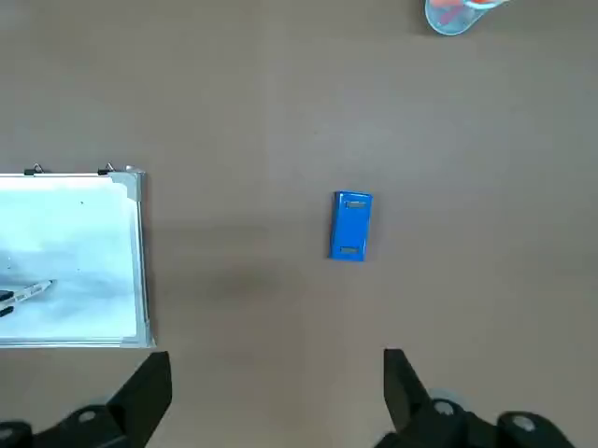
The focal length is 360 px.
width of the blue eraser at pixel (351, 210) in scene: 5.8 centimetres
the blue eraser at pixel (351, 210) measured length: 10.7 centimetres
